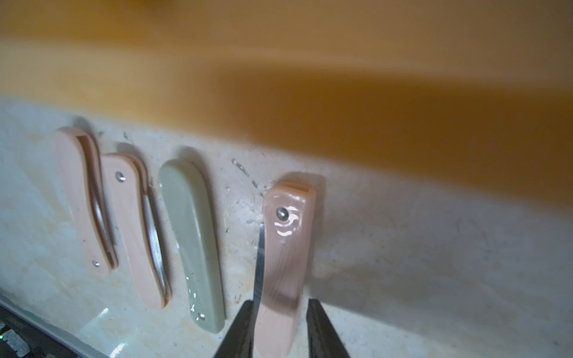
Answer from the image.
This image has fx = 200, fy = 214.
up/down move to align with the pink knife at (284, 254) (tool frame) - up: 2.7cm
